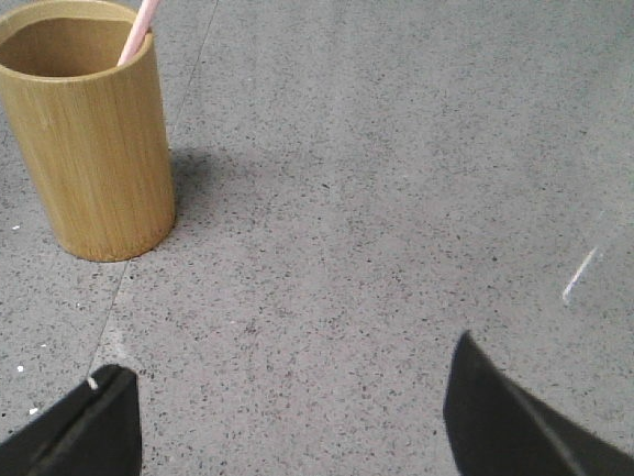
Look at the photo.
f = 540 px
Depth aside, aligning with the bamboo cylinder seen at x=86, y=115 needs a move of four inches to the left and two inches up.
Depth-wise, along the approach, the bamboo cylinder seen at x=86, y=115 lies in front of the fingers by seven inches.
